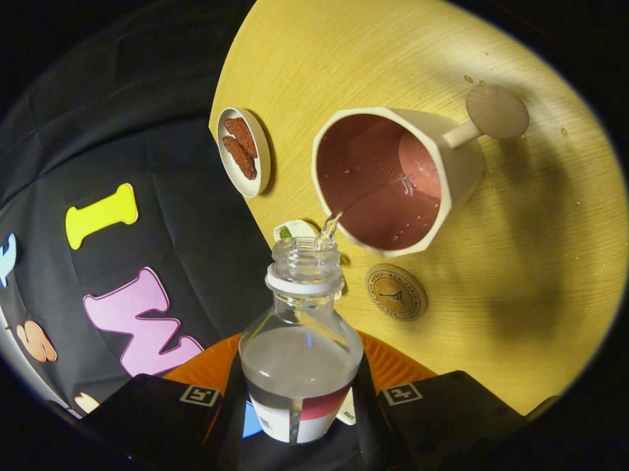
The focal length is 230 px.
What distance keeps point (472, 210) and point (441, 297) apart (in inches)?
4.33

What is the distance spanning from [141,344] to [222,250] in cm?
41.7

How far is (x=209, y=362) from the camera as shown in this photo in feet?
0.291

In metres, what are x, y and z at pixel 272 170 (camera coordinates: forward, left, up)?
(0.372, 0.072, 0.129)

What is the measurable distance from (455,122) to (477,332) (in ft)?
0.721

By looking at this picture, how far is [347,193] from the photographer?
0.126 meters

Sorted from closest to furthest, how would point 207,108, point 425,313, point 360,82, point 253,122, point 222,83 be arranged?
point 360,82 < point 425,313 < point 253,122 < point 222,83 < point 207,108

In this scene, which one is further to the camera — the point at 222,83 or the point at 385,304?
the point at 222,83

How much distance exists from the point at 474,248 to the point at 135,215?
0.781 meters

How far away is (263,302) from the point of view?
1.987 ft

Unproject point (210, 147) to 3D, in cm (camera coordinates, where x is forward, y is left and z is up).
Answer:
(70.3, 36.7, 36.9)

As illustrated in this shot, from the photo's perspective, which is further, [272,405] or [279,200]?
[279,200]

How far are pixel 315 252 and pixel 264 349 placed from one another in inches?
2.19

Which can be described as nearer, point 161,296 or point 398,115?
point 398,115

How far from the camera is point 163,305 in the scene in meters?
0.500

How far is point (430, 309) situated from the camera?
0.714 ft

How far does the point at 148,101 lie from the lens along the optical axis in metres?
0.522

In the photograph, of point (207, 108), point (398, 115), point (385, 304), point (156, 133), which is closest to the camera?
point (398, 115)

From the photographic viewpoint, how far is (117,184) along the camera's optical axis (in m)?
0.536

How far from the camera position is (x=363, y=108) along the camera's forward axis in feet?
0.240

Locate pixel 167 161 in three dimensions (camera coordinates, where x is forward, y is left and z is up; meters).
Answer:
(0.628, 0.499, 0.301)

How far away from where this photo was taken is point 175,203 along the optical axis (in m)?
0.599

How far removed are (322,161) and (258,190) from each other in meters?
0.307
